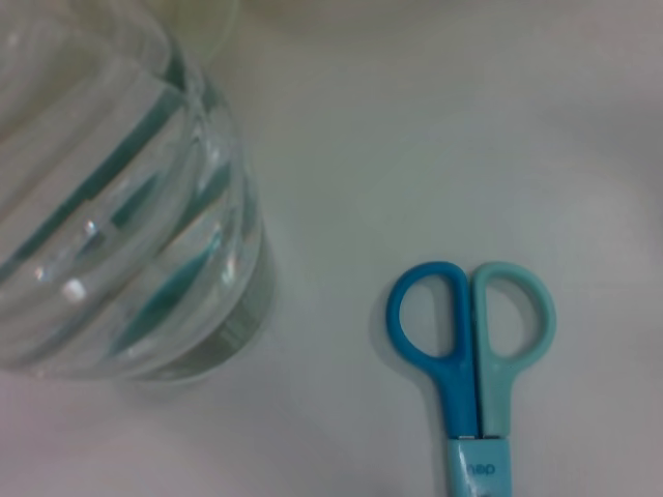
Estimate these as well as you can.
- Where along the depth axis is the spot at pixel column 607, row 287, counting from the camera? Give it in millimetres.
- 209 millimetres
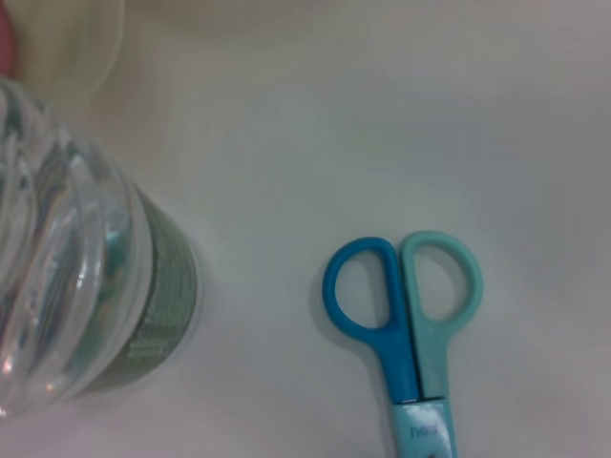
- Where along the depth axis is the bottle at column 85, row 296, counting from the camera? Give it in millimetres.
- 94 millimetres
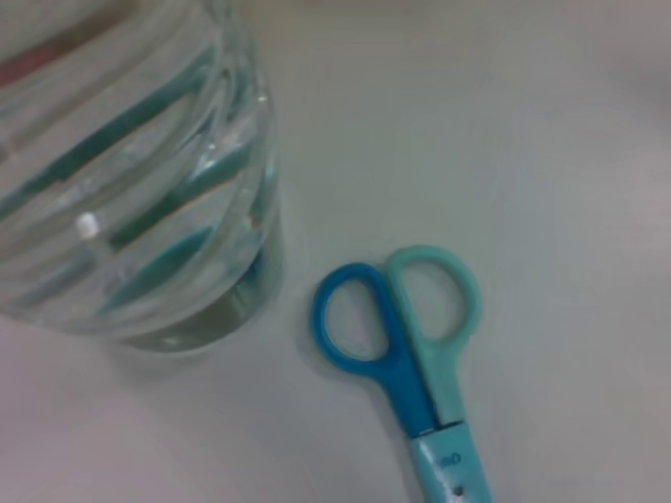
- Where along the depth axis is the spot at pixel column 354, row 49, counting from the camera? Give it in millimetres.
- 218 millimetres
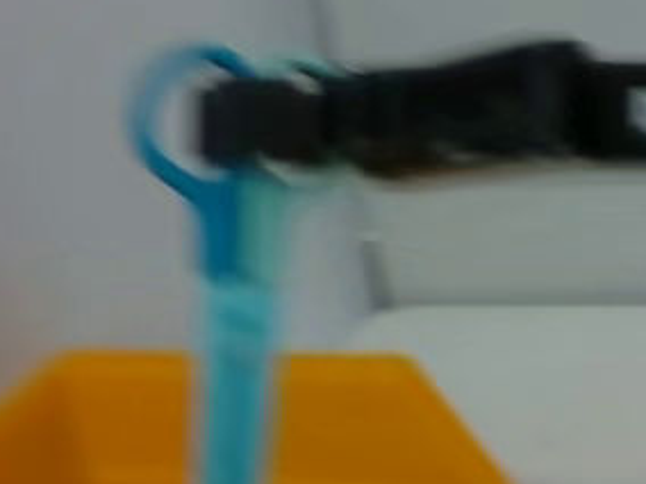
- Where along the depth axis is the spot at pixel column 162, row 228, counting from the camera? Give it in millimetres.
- 734 millimetres
